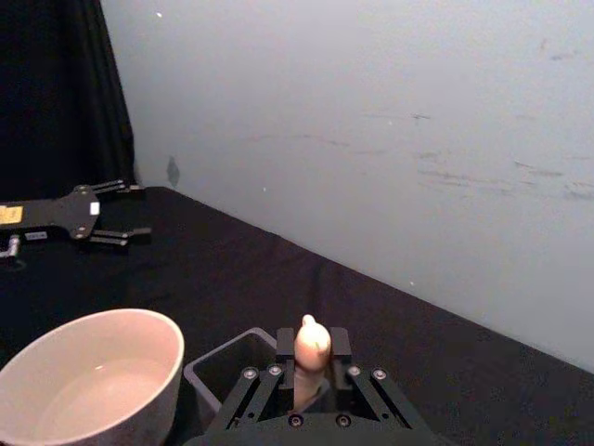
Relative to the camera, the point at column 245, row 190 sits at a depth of 67.2 centimeters.
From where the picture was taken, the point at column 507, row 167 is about 34.9 centimeters away.
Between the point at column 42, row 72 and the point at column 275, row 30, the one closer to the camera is the point at column 275, row 30.
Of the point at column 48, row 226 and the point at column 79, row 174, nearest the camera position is the point at column 48, row 226.
